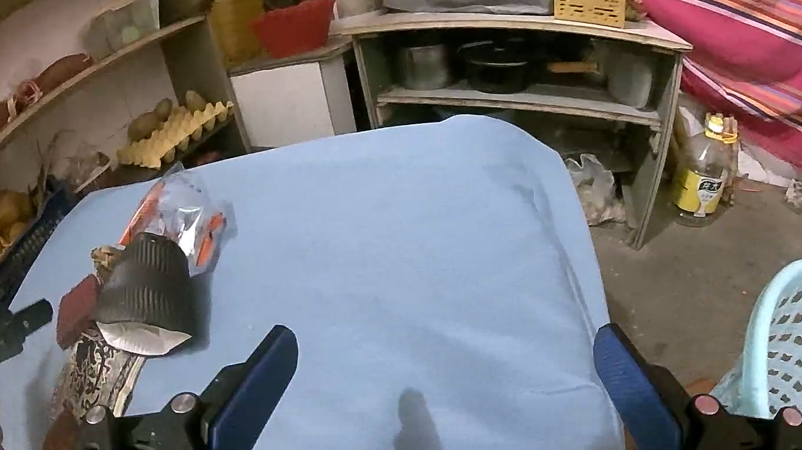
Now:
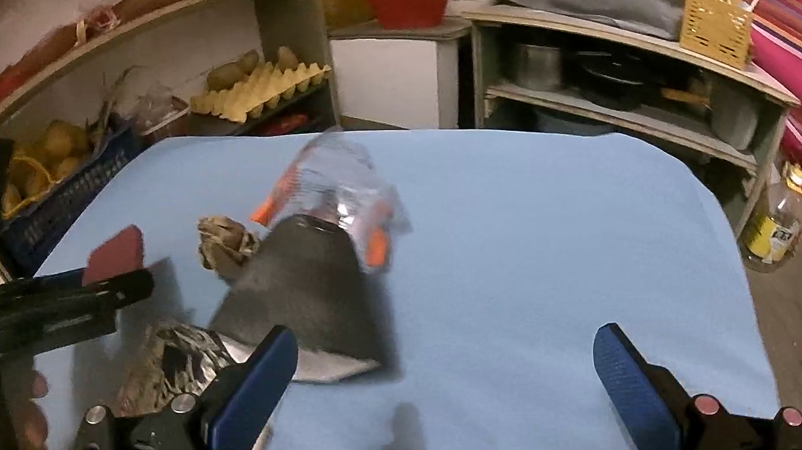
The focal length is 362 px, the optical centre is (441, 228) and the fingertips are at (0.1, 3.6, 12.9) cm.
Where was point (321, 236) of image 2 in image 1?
[154, 246]
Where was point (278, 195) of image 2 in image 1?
[137, 222]
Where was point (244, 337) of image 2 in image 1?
[105, 320]
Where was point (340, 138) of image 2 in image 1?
[183, 171]
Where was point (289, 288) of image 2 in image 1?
[132, 284]
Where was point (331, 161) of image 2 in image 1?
[172, 191]
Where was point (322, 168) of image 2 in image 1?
[167, 197]
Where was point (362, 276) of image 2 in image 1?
[189, 275]
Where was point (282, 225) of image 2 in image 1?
[132, 242]
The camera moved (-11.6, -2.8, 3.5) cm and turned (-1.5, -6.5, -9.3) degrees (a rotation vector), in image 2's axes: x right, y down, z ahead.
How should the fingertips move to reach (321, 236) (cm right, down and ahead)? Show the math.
Same point in image 1: (154, 246)
Lens distortion: too large to triangulate
Depth: about 17.8 cm
Right of the camera: about -6.1 cm
Down from the camera: about 0.4 cm
Offset = (right, down, depth) - fingertips = (-6.1, 0.4, 17.8) - (0.1, 3.6, 12.9) = (-6.2, -3.2, 4.9) cm
Would the fingertips close on that exact spot? no
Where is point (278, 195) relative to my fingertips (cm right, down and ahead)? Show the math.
Same point in image 1: (137, 222)
Lens distortion: too large to triangulate
Depth: about 20.4 cm
Right of the camera: about -9.9 cm
Down from the camera: about -2.0 cm
Offset = (right, down, depth) - fingertips = (-9.9, -2.0, 20.4) - (0.1, 3.6, 12.9) = (-10.0, -5.6, 7.5) cm
Would the fingertips close on that exact spot? no
